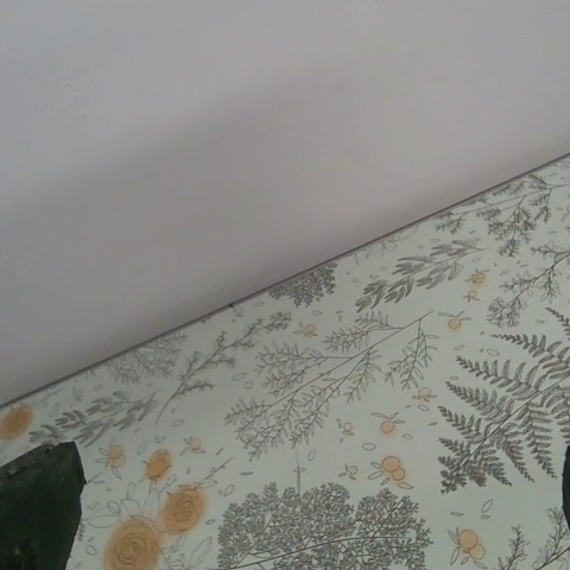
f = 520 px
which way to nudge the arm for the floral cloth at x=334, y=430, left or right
Right, judging by the image.
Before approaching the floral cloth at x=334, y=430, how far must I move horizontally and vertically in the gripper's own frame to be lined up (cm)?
Go 1cm right and 16cm down.
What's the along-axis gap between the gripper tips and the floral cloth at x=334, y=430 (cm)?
The floral cloth at x=334, y=430 is 20cm ahead.
